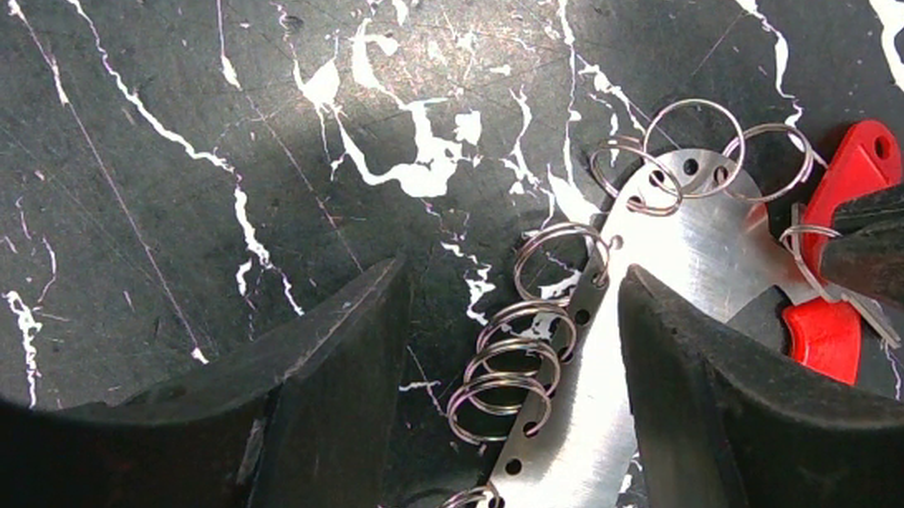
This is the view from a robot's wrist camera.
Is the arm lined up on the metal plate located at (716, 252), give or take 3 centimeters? No.
